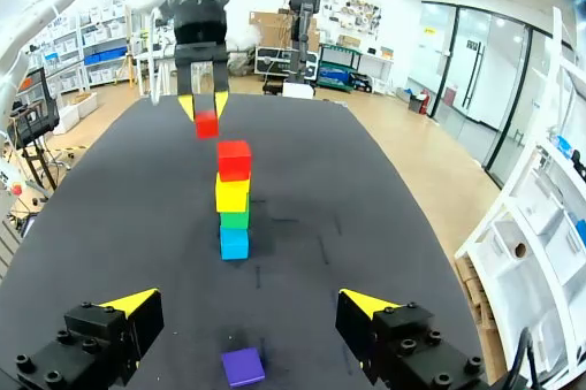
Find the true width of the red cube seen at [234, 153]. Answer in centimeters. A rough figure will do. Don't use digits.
Three centimetres
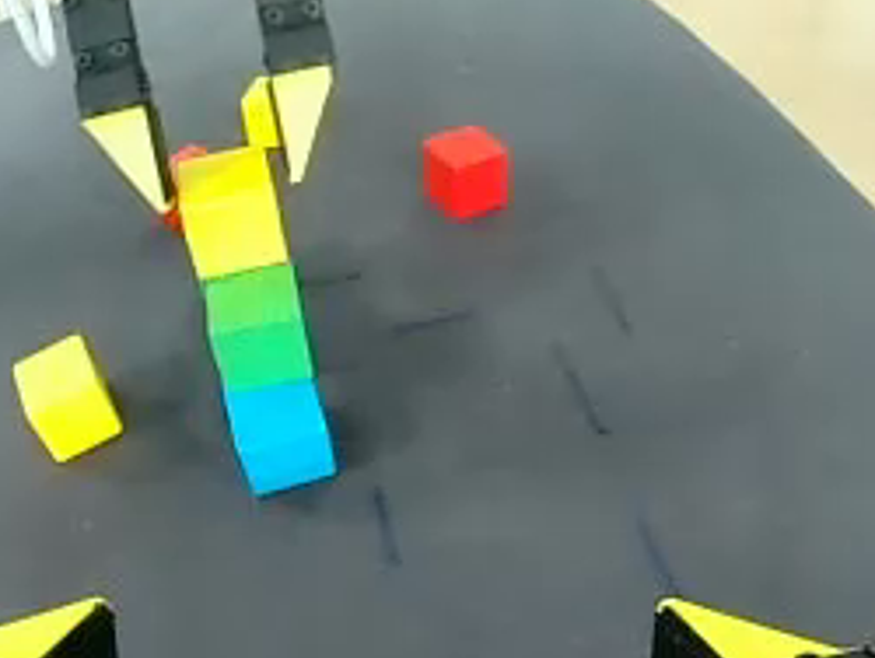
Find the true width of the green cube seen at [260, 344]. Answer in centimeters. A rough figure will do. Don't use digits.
Three centimetres
